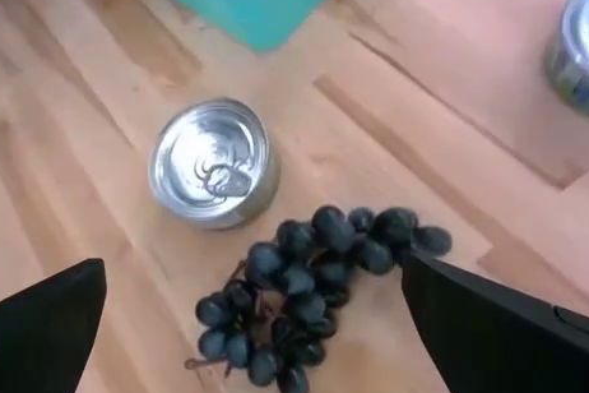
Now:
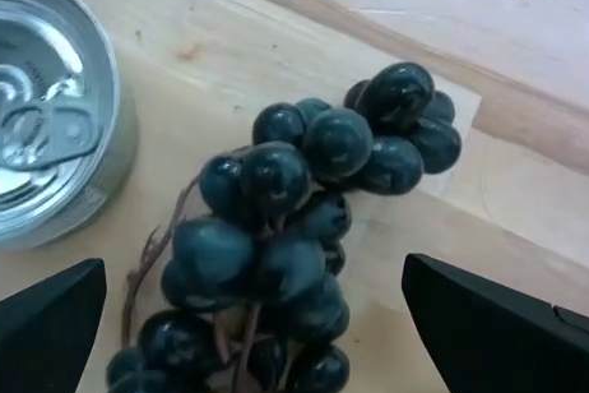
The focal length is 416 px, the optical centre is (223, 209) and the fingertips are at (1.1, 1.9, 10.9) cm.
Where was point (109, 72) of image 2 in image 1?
[261, 163]
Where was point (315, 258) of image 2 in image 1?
[308, 281]
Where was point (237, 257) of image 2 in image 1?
[273, 267]
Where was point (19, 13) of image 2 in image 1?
[237, 121]
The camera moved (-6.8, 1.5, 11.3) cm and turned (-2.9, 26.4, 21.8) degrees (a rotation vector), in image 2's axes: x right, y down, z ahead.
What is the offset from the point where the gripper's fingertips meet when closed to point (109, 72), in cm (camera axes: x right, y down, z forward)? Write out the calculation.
Match in image 1: (261, 163)
Lens distortion: small
With the camera's turn undone = (261, 163) rotated by (2.9, -26.4, -21.8) degrees = (39, 164)
Shift in y = 164 - 72 = 92 px
Pixels from centre = 164 - 209 = -45 px
Depth = (focal length * move down - pixels from centre * move ahead) / shift = (416 * 1.5 - (-45) * 11.3) / 92 = (624 - (-508.5)) / 92 = 1132.5 / 92 = 12.3 cm
Right of the camera = (x - centre x) * depth / focal length = (109 - 223) * 12.3 / 416 = -3.4 cm
Down from the camera = (y - centre y) * depth / focal length = (72 - 209) * 12.3 / 416 = -4.1 cm
Offset = (right, down, depth) - fingertips = (-3.4, -4.1, 12.3) - (1.1, 1.9, 10.9) = (-4.5, -6.0, 1.4) cm
Between the fingers? no
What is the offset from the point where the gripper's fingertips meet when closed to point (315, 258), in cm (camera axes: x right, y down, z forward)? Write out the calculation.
Match in image 1: (308, 281)
Lens distortion: small
With the camera's turn undone = (308, 281) rotated by (2.9, -26.4, -21.8) degrees = (134, 260)
Shift in x = 134 - 315 = -181 px
Pixels from centre = 134 - 223 = -89 px
Depth = (focal length * move right - pixels from centre * move ahead) / shift = (416 * (-6.8) - (-89) * 11.3) / (-181) = (-2828.8 - (-1005.7)) / (-181) = -1823.1 / (-181) = 10.1 cm
Right of the camera = (x - centre x) * depth / focal length = (315 - 223) * 10.1 / 416 = 2.2 cm
Down from the camera = (y - centre y) * depth / focal length = (258 - 209) * 10.1 / 416 = 1.2 cm
Offset = (right, down, depth) - fingertips = (2.2, 1.2, 10.1) - (1.1, 1.9, 10.9) = (1.1, -0.7, -0.8) cm
Between the fingers? yes
